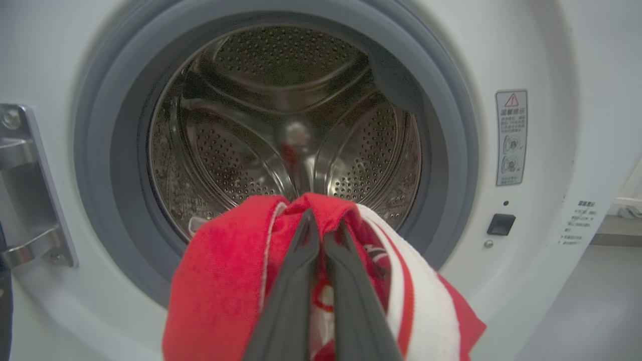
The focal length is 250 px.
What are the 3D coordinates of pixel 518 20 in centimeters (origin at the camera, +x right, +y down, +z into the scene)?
(13.6, -12.0, 16.0)

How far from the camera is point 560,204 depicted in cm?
20.7

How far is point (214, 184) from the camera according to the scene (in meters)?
0.581

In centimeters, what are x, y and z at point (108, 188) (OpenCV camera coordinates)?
(-17.3, -0.5, 19.2)

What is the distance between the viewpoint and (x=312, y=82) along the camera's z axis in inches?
19.03

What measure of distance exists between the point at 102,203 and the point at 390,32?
0.843 ft

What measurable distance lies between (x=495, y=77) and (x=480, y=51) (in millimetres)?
24

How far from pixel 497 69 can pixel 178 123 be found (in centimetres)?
54.3

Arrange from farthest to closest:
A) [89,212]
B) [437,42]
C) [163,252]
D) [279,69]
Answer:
[279,69], [163,252], [89,212], [437,42]

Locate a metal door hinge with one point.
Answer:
(25, 185)

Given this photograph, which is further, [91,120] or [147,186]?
[147,186]

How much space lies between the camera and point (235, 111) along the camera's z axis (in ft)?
1.689

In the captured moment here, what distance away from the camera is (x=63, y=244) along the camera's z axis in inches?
8.04

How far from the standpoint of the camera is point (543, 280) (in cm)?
24.0

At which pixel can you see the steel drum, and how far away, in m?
(281, 110), 0.512 m

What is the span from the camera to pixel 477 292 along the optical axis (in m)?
0.260

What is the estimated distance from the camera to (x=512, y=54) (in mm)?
171

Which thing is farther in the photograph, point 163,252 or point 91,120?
point 163,252

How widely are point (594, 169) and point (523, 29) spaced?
5.21 inches

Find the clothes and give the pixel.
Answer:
(220, 291)
